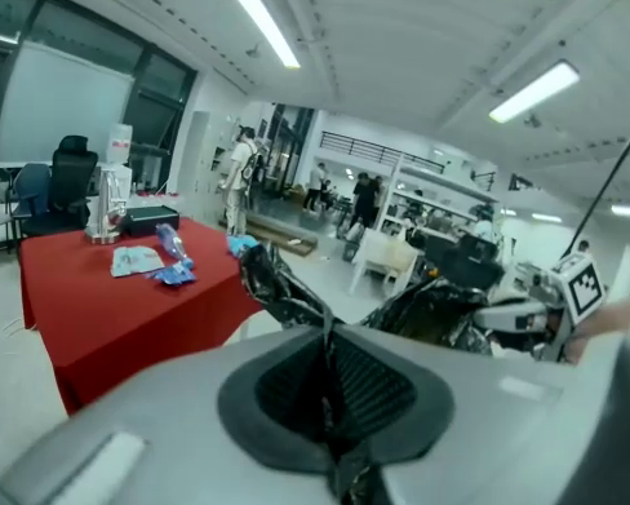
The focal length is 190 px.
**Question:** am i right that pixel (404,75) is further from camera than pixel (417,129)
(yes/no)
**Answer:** No.

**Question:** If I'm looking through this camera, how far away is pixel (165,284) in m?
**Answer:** Its depth is about 0.46 m.

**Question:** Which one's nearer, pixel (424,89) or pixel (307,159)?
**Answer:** Pixel (424,89).

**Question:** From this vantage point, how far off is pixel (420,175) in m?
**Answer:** Roughly 2.78 m from the viewpoint.

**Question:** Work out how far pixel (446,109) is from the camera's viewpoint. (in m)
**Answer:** Somewhere near 2.22 m.

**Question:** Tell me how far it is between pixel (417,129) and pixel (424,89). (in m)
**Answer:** Looks like 0.96 m.

